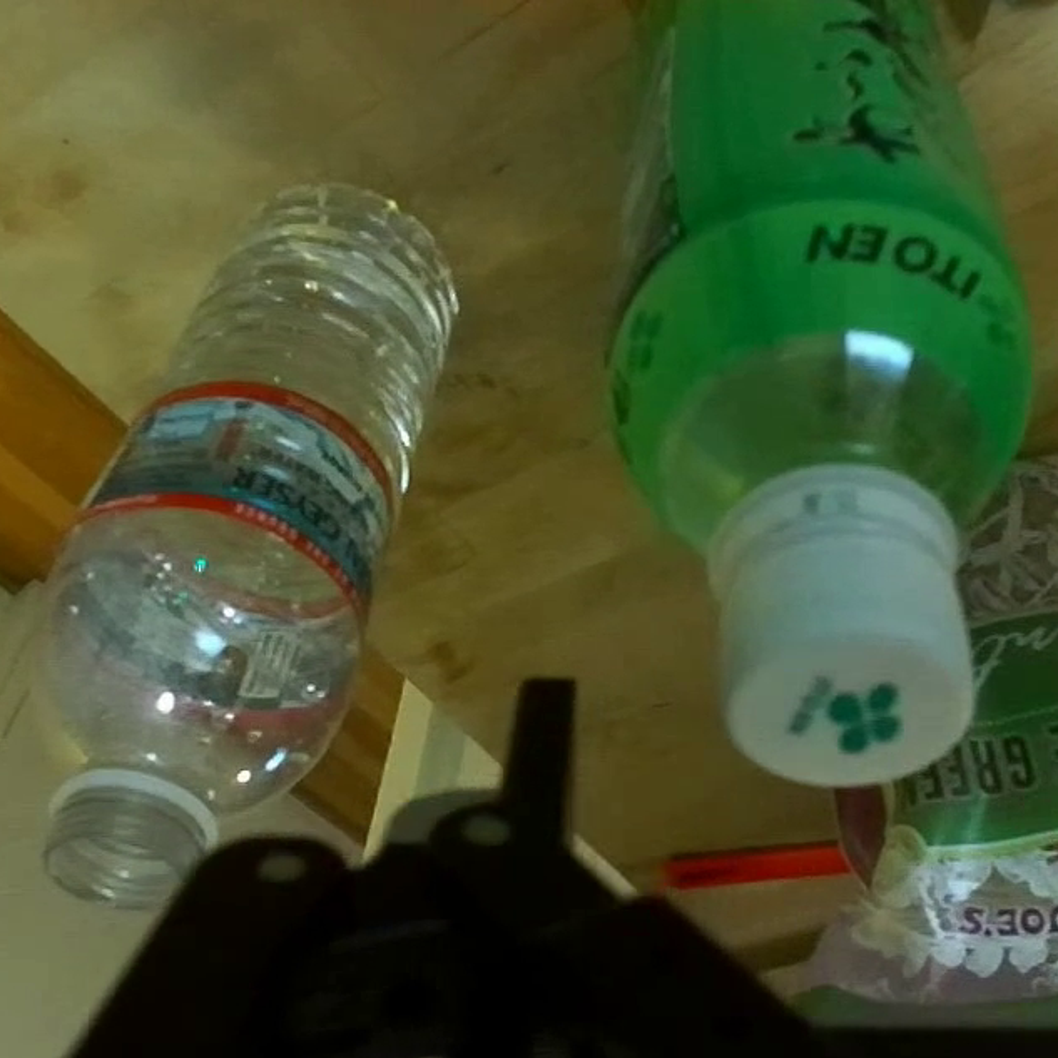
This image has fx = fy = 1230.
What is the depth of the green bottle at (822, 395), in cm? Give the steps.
Physical size ~ 6.0 cm
Edges: (610, 395), (1030, 395)
Size in the image = 1030 - 610 = 420 px
Depth = focal length * physical size / size in the image = 1230 * 6.0 / 420 = 17.6 cm
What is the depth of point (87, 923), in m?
1.724
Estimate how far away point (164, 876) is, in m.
0.216
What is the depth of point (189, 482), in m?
0.234
